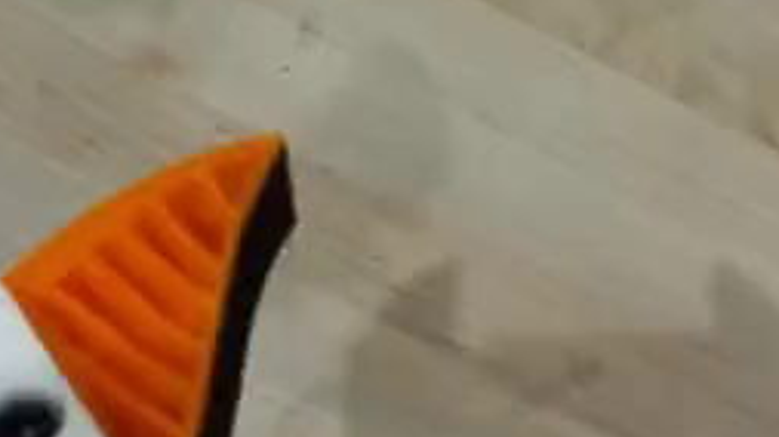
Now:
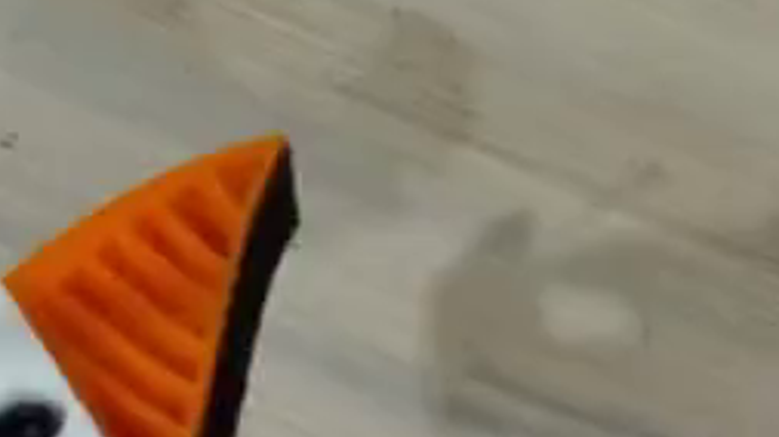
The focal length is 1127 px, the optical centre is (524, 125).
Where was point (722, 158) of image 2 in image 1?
[664, 357]
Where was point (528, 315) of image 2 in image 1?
out of view
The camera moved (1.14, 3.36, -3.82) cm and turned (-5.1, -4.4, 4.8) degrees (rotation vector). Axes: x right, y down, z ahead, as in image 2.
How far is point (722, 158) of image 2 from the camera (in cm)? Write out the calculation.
Match in image 1: (664, 357)
Lens distortion: small
Without the rotation = (664, 357) rotated by (5.1, 4.4, -4.8) degrees = (765, 240)
Parallax in y = 240 - 158 = 82 px
Pixels from centre = 240 - 125 = 115 px
Depth = (focal length · move down - pixels from centre · move ahead) / parallax = (1127 · 3.36 - 115 · (-3.82)) / 82 = (3786.72 - (-439.3)) / 82 = 4226.02 / 82 = 51.5 cm
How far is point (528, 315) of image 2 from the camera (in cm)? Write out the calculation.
Match in image 1: out of view, so can't triangulate
Depth by eye ≈ 49.8 cm
